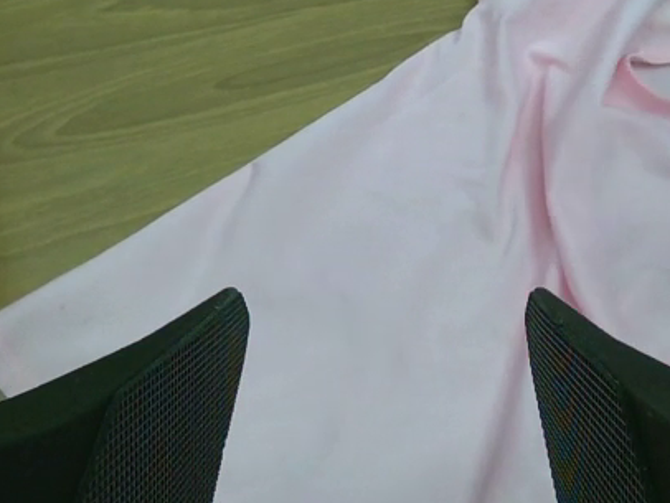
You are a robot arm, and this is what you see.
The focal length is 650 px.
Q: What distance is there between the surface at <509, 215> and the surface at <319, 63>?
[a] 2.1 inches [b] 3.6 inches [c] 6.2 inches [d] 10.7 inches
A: [c] 6.2 inches
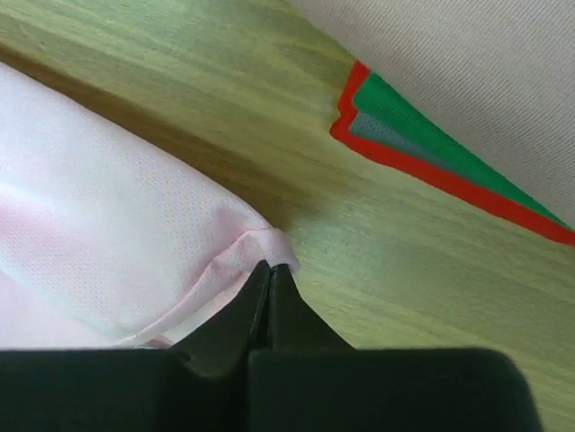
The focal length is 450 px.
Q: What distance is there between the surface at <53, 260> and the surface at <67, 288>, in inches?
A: 0.5 inches
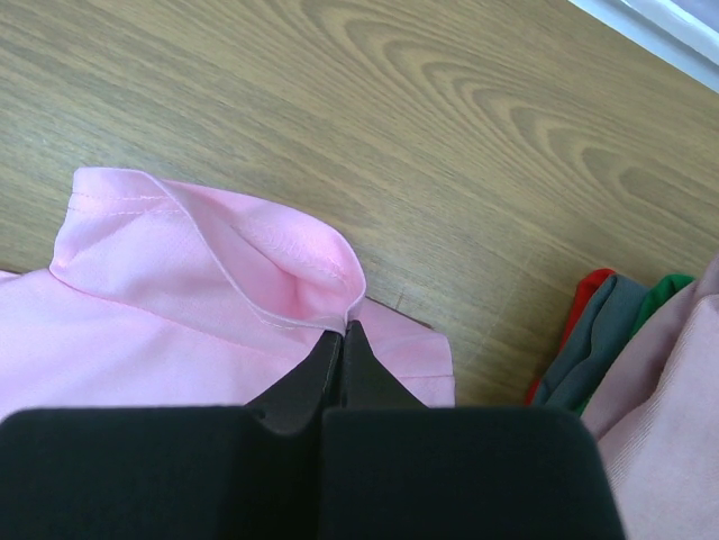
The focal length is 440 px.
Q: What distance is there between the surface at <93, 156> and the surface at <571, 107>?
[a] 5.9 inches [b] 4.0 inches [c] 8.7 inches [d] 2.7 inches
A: [c] 8.7 inches
